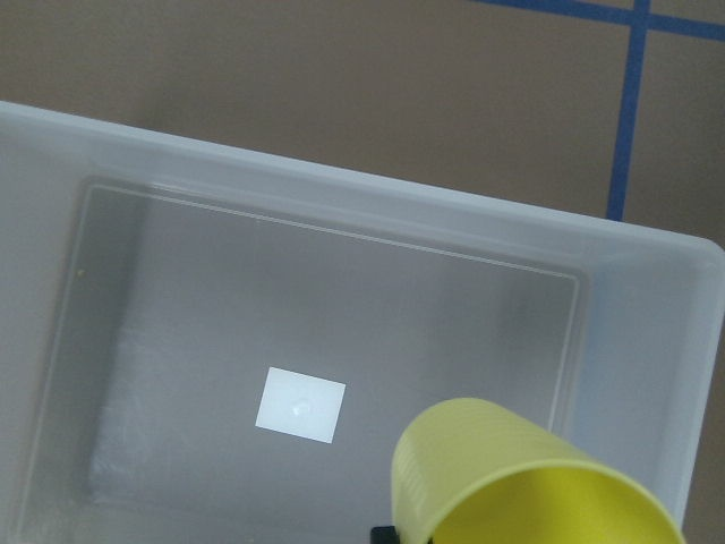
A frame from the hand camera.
If I drew a straight line from pixel (92, 526) to pixel (627, 445), how long would it be? Measure in centimetres.
Answer: Roughly 29.3 centimetres.
What's the depth of pixel (22, 303) in this frame? Measure in centimetres.
Answer: Roughly 27.9 centimetres.
Distance of pixel (22, 303) relative to pixel (156, 51)? Measure in centimetres.
Answer: Roughly 15.9 centimetres.
55 centimetres — is pixel (156, 51) closer than that to the camera? Write 1 for yes and 0 for no.
Answer: 1
